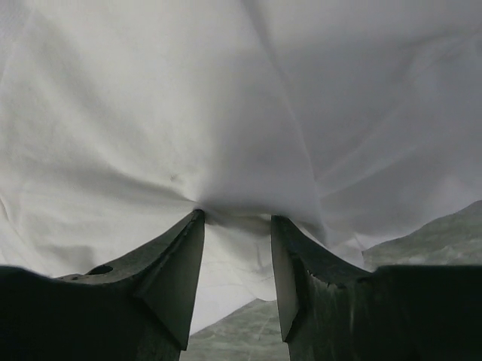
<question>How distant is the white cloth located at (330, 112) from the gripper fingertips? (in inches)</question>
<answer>2.7 inches.</answer>
